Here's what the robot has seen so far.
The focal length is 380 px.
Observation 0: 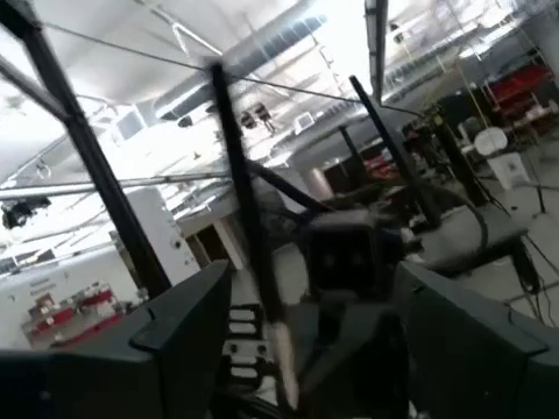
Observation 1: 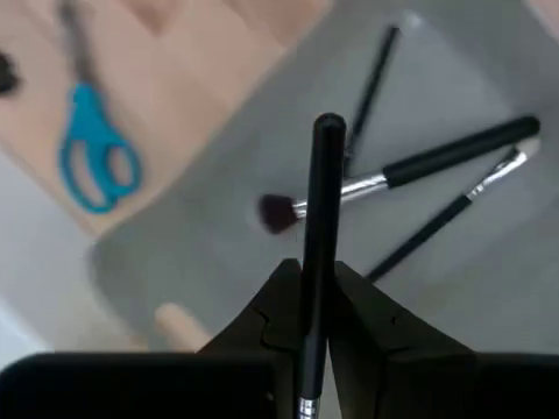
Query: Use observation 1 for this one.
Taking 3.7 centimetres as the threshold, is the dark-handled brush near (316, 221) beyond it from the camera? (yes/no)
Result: yes
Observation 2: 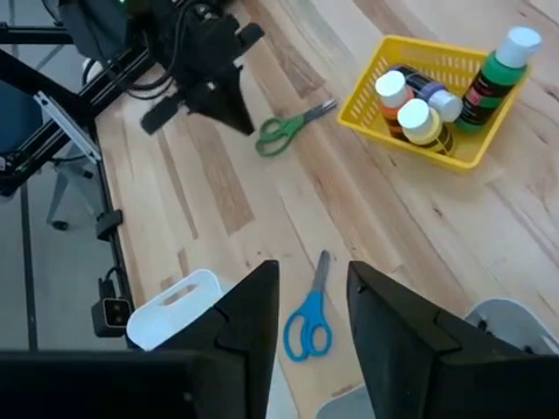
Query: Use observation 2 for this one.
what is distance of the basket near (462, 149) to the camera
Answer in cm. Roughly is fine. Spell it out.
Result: thirty-nine centimetres
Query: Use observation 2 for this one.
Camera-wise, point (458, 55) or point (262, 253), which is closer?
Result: point (458, 55)
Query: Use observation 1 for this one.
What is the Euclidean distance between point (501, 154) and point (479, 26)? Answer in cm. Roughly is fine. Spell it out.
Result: six centimetres
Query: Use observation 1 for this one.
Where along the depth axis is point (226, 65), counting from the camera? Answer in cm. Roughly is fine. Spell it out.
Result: twenty centimetres
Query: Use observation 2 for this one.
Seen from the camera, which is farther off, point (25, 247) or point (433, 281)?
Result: point (25, 247)
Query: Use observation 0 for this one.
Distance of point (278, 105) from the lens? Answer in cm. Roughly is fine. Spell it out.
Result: four hundred ninety-five centimetres
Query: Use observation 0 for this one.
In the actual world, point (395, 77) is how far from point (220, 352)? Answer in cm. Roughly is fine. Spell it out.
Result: five hundred fifty-six centimetres
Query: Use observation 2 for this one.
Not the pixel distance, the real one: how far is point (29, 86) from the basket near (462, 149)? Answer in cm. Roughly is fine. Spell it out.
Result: sixty-nine centimetres
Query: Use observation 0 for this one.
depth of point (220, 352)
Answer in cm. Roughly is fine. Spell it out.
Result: nine centimetres
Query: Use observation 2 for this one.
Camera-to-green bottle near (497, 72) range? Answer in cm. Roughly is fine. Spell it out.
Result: thirty-three centimetres
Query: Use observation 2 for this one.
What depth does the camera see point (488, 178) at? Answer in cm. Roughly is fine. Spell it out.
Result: thirty-eight centimetres
